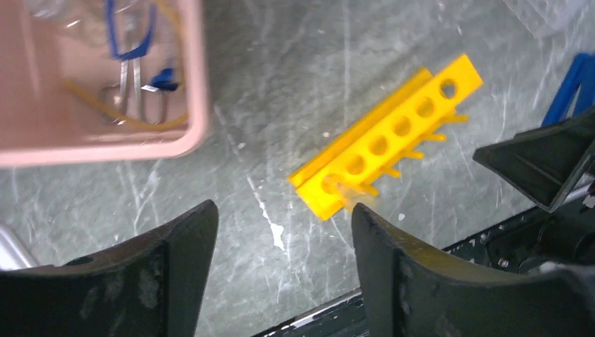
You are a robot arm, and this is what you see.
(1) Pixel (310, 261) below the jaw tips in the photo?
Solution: Yes
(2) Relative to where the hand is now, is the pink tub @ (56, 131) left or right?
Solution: Left
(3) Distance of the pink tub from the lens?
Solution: 341 mm
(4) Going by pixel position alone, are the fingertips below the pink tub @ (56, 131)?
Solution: Yes
